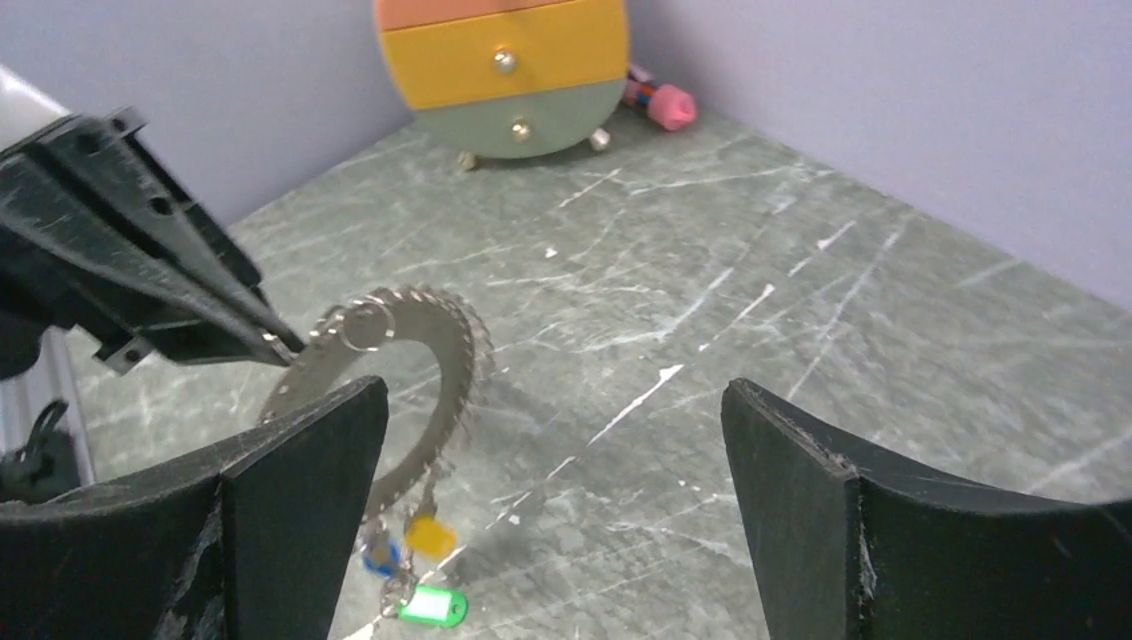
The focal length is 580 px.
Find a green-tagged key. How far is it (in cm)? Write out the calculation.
Position in the image: (438, 606)
Endpoints: (409, 602), (466, 611)
Size in pixels = √((466 - 409)² + (611 - 602)²) = 58 px
Actual size ≈ 4.0 cm
Depth = focal length · actual size / size in pixels = 580 · 4.0 / 58 = 40.0 cm
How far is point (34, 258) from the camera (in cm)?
22.6
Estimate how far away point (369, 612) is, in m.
0.390
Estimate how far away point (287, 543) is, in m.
0.097
